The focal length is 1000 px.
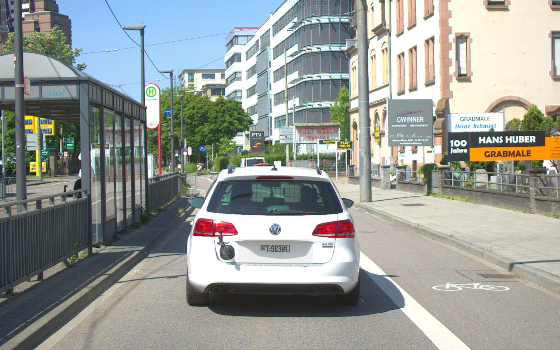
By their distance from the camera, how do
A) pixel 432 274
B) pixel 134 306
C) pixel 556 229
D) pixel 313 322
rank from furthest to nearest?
1. pixel 556 229
2. pixel 432 274
3. pixel 134 306
4. pixel 313 322

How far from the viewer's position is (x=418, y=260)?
15.3 metres

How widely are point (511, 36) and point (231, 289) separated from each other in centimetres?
4125

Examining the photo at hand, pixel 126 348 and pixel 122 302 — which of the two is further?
pixel 122 302

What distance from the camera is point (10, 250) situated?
10.0m

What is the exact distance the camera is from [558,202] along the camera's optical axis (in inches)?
869

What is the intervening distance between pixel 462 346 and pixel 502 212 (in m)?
16.9

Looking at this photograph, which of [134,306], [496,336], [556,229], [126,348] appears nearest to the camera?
[126,348]

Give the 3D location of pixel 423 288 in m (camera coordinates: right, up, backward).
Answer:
(1.74, -1.40, -12.02)

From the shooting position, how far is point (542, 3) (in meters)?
47.2

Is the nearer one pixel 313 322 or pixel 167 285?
pixel 313 322

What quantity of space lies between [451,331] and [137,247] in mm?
8182

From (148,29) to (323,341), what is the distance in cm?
1698

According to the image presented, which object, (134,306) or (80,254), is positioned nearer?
(134,306)

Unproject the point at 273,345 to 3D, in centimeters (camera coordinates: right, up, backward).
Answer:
(-4, -143, -825)

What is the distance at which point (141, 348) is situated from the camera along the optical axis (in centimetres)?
804

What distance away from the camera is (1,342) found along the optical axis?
7867 mm

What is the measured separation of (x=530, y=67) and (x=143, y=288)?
38939mm

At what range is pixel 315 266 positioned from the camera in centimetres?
897

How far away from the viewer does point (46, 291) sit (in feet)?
35.4

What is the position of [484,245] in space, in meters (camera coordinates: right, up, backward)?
(3.46, -1.23, -16.71)

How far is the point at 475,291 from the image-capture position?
1162 cm

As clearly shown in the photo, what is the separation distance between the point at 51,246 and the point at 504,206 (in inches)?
679
